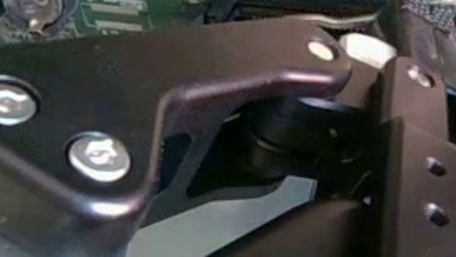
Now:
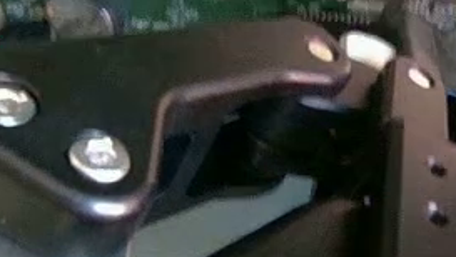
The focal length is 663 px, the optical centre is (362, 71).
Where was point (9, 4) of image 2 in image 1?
out of view
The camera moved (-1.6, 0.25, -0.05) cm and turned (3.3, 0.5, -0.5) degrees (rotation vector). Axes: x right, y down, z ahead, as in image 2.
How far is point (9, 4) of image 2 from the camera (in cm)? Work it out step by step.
Same point in image 1: out of view, so can't triangulate
Depth by eye ≈ 19.5 cm
